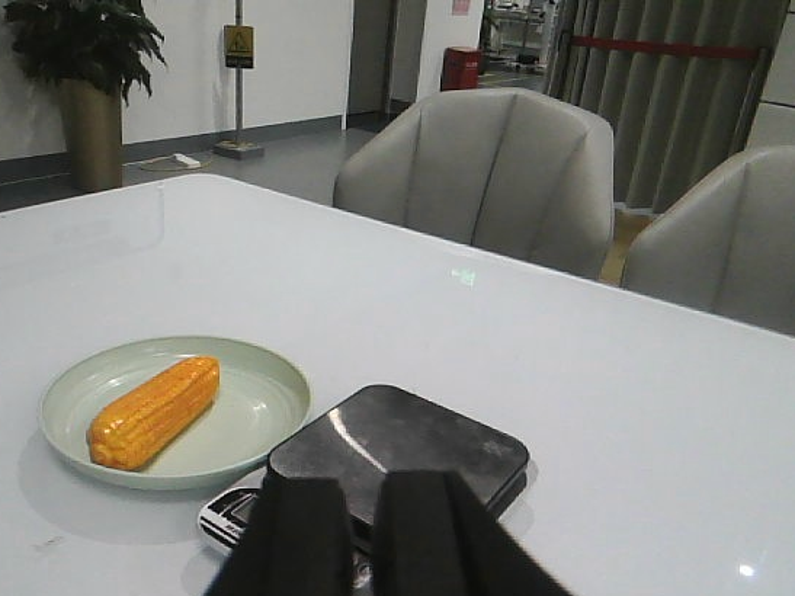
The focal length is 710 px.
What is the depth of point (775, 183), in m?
1.022
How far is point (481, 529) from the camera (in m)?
0.099
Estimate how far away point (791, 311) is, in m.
1.028
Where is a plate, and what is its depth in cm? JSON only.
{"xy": [260, 406], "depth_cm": 57.2}
